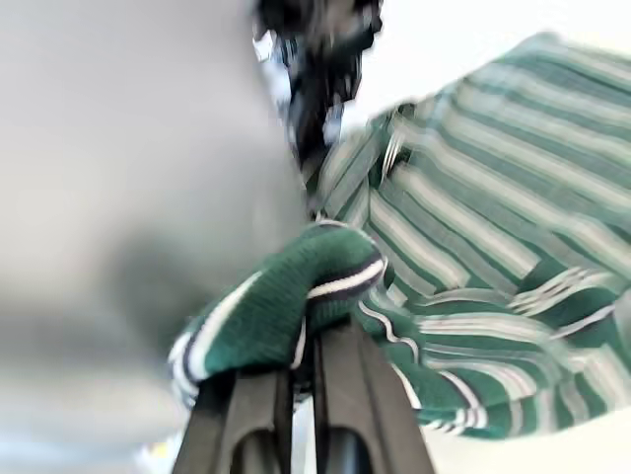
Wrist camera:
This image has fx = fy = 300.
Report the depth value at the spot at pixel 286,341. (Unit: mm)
64 mm.
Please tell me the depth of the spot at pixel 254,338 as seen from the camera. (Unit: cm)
6.3 cm.
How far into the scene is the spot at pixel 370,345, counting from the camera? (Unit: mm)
68 mm.
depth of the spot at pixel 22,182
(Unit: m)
0.082 m.
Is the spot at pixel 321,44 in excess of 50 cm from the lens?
No.
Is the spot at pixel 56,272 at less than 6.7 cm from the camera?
No.
